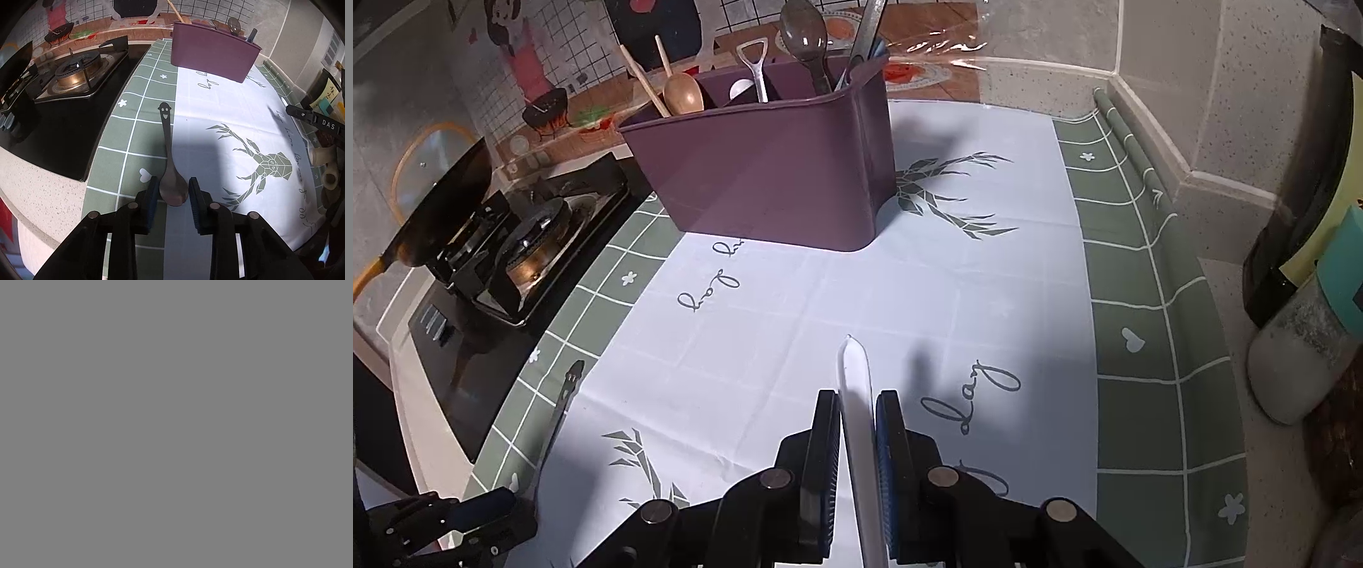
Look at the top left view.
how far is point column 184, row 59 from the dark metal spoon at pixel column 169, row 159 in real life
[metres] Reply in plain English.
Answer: 0.225m
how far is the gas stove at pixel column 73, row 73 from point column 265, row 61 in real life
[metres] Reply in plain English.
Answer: 0.634m
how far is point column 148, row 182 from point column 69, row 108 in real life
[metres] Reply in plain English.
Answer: 0.181m
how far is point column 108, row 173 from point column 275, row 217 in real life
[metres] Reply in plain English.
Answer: 0.212m
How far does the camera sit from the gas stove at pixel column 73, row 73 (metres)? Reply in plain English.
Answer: Roughly 0.176m.
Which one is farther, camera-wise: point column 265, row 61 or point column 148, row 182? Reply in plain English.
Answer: Looks like point column 265, row 61.
